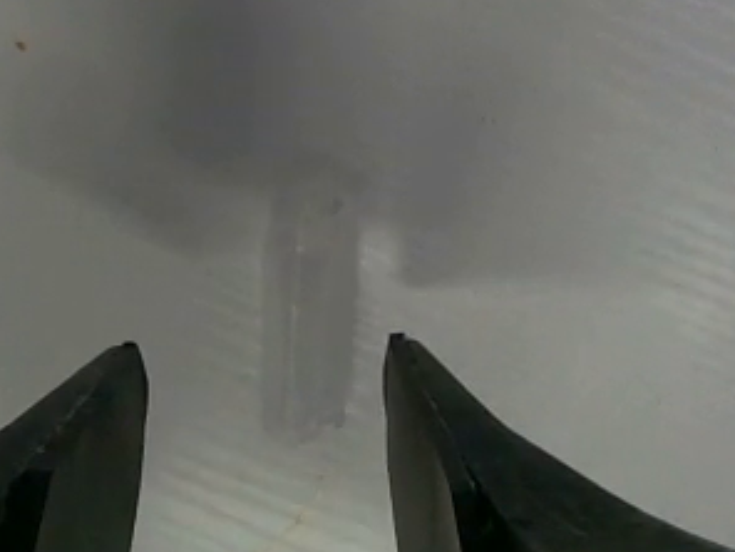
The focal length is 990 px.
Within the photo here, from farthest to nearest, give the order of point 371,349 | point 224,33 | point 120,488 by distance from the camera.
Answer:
point 371,349 > point 224,33 > point 120,488

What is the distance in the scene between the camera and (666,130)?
148 mm

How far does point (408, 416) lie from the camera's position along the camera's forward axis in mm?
110

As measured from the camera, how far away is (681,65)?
5.58 inches

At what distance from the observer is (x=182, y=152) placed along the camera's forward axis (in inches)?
6.26

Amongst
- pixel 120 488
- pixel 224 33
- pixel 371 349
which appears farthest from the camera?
pixel 371 349

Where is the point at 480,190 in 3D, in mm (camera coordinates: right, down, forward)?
(18, -14, 157)

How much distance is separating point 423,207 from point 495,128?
0.059 feet

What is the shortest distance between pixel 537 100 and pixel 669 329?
47mm

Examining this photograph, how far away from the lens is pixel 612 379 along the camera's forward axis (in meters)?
0.174

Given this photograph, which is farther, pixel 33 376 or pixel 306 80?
pixel 33 376

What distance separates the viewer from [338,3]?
0.142m

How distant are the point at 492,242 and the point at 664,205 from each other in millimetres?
27

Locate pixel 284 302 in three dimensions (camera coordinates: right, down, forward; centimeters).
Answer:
(-1.5, 0.4, 17.3)

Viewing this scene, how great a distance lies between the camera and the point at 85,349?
7.26 inches

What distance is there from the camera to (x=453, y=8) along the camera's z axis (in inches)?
5.55

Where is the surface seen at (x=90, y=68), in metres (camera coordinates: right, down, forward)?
(-0.044, -0.033, 0.152)

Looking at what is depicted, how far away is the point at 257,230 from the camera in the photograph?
0.165 m

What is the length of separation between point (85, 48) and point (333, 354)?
0.068 metres

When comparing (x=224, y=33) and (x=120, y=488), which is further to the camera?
(x=224, y=33)

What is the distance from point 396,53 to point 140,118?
4.3 centimetres

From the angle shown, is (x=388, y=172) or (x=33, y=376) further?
(x=33, y=376)

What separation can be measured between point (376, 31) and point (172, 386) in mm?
81
